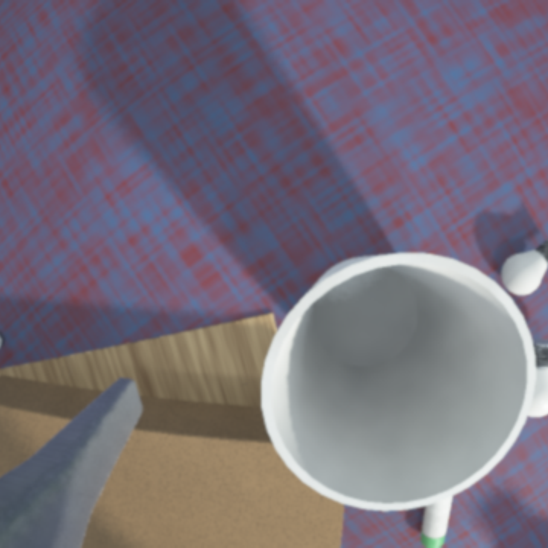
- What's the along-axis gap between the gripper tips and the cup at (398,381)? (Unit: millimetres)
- About 102 mm
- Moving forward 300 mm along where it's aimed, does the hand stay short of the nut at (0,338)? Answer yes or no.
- No
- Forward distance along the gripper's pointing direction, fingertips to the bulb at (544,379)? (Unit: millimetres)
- About 111 mm
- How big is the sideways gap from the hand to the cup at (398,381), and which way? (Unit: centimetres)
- 2.5 cm to the right
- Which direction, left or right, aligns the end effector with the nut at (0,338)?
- Left
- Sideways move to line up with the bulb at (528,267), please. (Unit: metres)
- 0.095 m to the right
